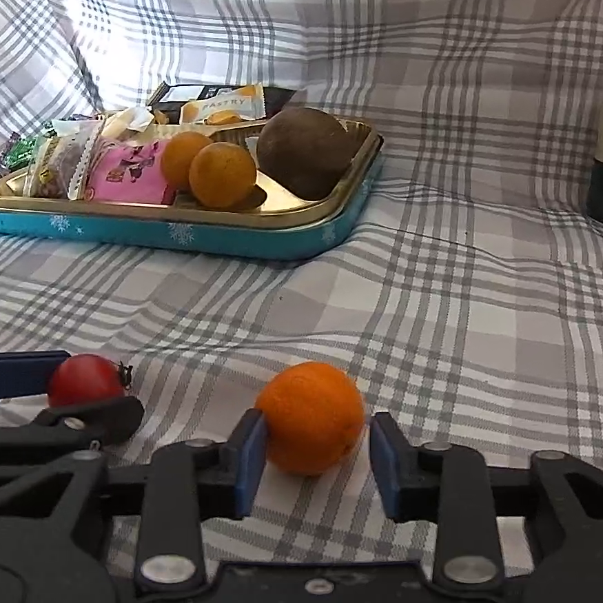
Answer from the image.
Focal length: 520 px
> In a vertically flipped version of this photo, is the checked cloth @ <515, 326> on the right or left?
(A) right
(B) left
(A)
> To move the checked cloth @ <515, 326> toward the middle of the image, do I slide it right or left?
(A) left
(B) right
(A)
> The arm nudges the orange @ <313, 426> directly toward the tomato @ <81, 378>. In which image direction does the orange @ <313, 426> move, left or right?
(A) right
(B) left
(B)
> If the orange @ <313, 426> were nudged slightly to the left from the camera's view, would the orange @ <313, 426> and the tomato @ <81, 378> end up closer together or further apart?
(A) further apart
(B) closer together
(B)
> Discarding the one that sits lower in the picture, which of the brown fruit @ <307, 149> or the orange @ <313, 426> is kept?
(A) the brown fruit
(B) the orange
(A)
